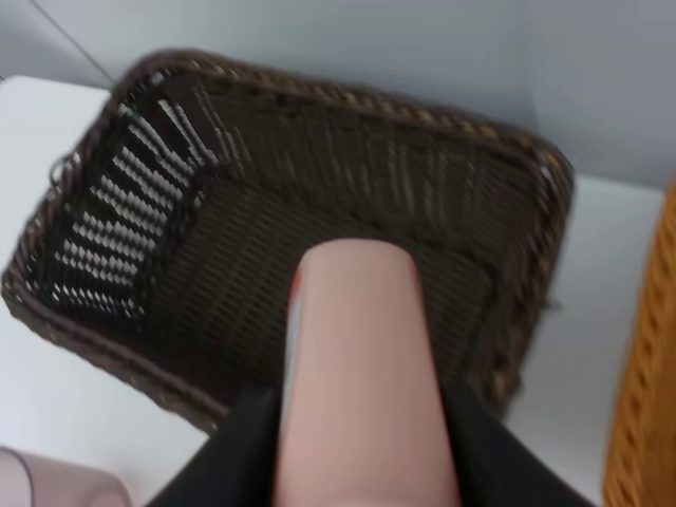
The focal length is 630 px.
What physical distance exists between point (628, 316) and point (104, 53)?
50.6cm

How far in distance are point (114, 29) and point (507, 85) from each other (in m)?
0.34

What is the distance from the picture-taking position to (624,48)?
331 millimetres

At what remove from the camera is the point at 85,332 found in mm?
396

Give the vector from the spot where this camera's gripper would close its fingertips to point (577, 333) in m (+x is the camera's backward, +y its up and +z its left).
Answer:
(-0.261, -0.014, -0.137)

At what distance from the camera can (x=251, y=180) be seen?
0.51m

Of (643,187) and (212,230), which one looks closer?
(643,187)

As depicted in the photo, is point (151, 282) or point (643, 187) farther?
point (151, 282)

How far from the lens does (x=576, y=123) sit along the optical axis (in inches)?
15.65

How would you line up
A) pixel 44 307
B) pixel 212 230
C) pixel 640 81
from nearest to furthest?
1. pixel 640 81
2. pixel 44 307
3. pixel 212 230

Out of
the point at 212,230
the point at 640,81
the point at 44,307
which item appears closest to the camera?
the point at 640,81

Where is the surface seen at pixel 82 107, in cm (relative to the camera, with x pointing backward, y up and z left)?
(-60.1, 14.1, 23.9)

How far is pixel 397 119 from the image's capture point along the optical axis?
1.256ft

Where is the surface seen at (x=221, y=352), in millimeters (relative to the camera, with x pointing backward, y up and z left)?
(-454, -67, 83)

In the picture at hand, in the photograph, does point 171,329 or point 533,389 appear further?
point 171,329

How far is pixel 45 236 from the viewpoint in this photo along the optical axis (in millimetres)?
439

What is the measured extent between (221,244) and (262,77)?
13.5 centimetres

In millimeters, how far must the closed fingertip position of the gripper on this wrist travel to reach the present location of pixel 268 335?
332

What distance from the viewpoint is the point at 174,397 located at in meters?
0.34

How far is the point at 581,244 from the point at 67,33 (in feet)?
1.62

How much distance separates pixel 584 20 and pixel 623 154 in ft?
0.34

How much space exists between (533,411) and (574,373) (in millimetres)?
32

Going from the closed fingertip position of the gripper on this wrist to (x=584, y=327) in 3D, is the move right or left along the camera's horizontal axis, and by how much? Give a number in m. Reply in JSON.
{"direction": "right", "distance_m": 0.141}

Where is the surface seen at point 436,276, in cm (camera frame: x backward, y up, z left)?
(-43.0, -1.2, -6.7)

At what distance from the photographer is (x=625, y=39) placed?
0.33 m

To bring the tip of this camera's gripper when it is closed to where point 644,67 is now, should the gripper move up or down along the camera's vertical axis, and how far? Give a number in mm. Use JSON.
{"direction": "up", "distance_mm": 130}

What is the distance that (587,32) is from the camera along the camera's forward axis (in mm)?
334
